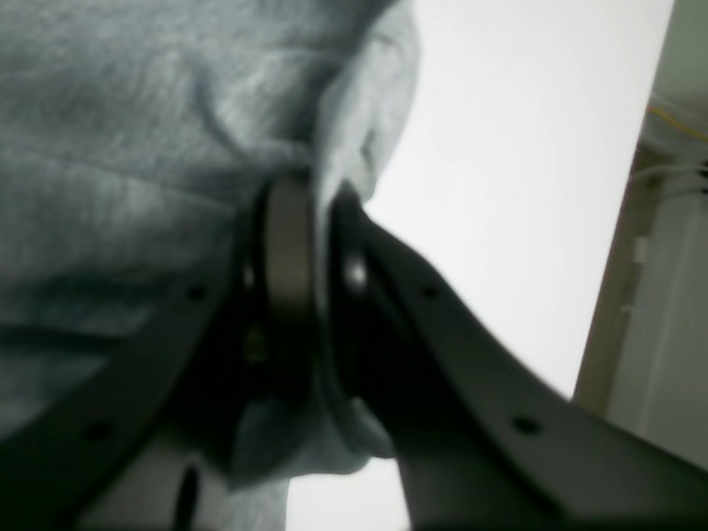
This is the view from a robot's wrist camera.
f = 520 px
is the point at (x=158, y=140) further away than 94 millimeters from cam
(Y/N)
Y.
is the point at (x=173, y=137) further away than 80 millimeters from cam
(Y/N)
Y.
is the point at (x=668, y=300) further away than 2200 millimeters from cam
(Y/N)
N.
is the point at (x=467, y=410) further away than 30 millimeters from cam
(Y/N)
Y.
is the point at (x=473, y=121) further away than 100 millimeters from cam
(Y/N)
Y.
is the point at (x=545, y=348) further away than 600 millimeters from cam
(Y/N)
N.
